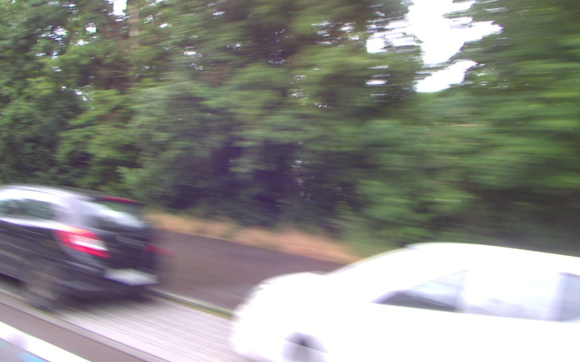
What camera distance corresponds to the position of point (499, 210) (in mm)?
12418

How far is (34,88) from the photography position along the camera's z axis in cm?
1755

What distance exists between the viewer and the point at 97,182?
644 inches

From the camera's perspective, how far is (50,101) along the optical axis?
18745mm

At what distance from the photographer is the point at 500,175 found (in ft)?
29.2

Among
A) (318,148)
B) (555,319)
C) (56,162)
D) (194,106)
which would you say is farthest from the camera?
(56,162)

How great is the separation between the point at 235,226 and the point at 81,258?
8260mm

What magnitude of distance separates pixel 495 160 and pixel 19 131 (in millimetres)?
17975

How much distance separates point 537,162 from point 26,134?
18.1 metres

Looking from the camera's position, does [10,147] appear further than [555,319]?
Yes

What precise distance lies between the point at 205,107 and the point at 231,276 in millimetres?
5661

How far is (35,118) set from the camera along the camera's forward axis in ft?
56.7

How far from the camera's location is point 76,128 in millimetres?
18769

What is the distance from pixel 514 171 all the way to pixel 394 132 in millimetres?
2708

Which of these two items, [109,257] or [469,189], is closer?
[109,257]

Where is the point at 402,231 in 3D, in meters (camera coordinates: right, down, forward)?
(2.79, 1.22, 10.75)

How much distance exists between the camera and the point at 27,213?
627cm

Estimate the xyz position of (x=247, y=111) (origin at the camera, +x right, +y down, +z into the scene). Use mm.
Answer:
(-1047, -1583, 10148)

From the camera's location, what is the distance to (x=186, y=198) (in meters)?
15.6

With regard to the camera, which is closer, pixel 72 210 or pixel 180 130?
pixel 72 210

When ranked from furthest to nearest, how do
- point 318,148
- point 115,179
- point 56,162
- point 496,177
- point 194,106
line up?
point 56,162, point 115,179, point 194,106, point 318,148, point 496,177

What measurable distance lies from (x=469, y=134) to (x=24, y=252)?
883 cm

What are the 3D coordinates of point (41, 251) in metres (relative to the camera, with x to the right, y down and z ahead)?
(-2.98, 0.80, 4.80)
